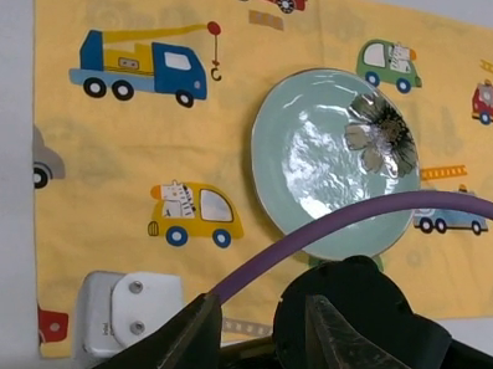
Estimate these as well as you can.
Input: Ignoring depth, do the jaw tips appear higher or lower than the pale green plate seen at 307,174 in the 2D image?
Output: Lower
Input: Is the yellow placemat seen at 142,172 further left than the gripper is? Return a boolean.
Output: True
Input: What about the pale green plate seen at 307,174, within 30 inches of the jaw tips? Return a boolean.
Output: True
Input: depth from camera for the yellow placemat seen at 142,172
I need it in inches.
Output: 16.8
